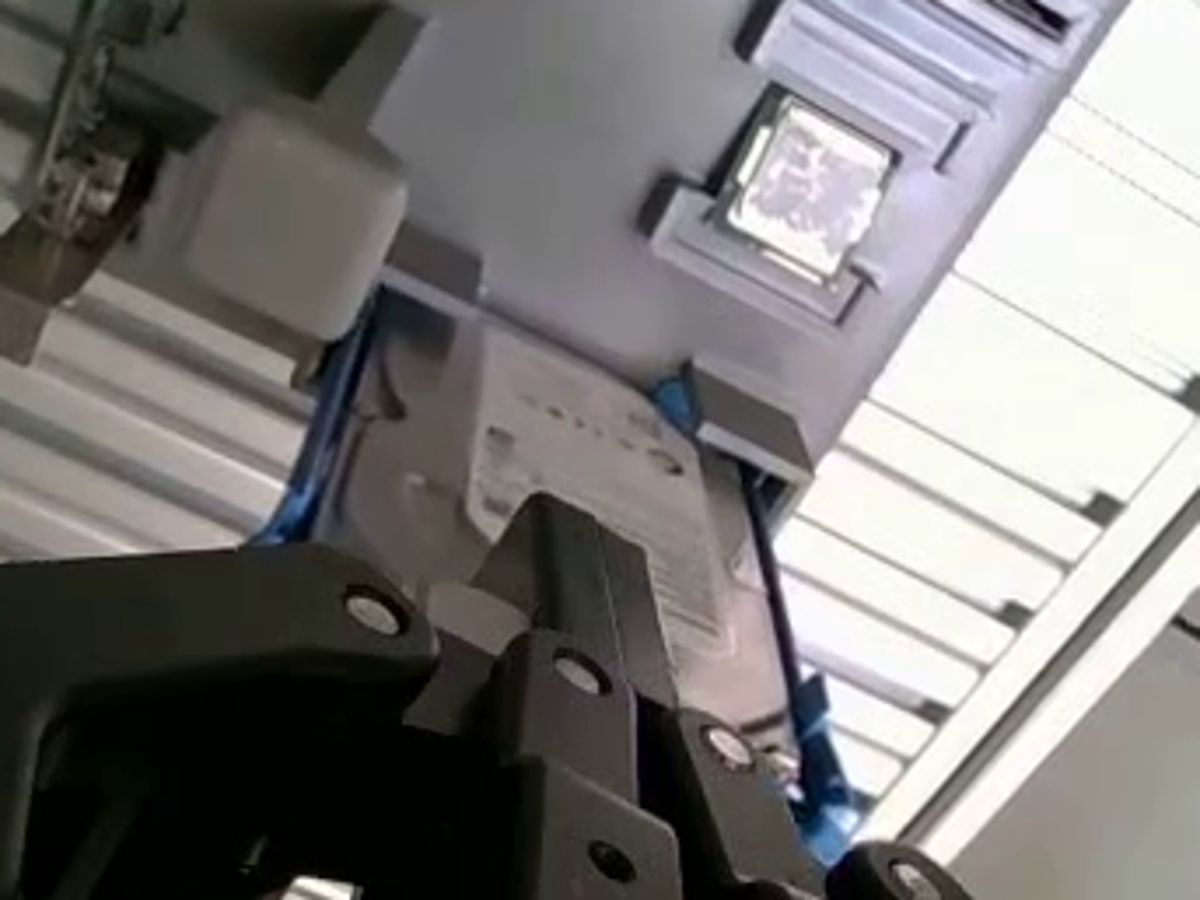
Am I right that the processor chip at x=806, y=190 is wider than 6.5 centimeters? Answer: No
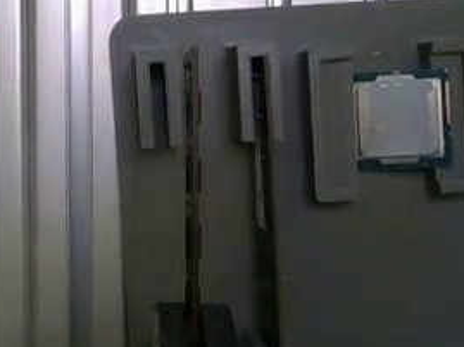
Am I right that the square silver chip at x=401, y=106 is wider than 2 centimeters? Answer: Yes
